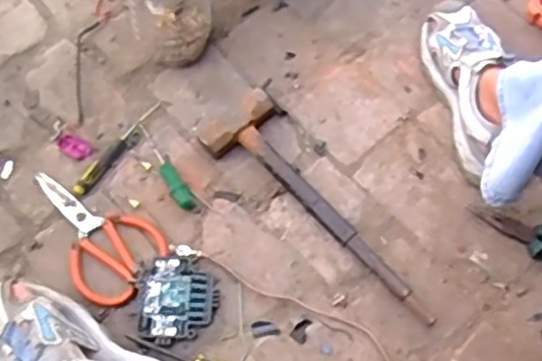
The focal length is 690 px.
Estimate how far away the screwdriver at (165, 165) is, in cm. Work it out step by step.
Edge pixels: (141, 130), (196, 208)
True size across the view ≈ 12.0 cm
Apparent size = √((196 - 141)² + (208 - 130)²) = 95 px
Depth = focal length × true size / apparent size = 690 × 12.0 / 95 = 87.2 cm
